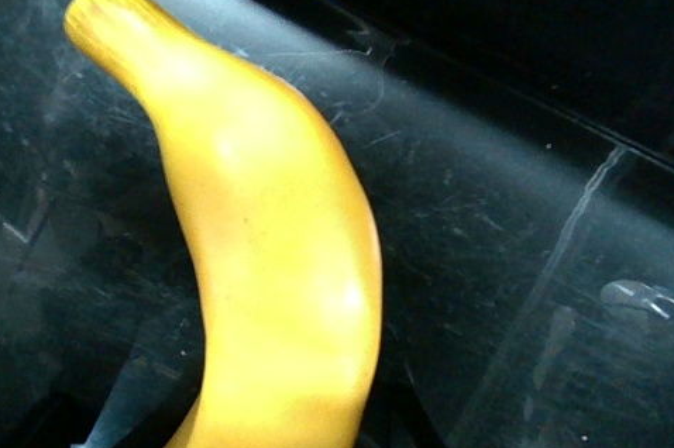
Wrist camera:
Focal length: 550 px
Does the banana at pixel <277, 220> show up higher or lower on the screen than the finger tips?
Higher
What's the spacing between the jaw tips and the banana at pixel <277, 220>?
Approximately 3.4 in
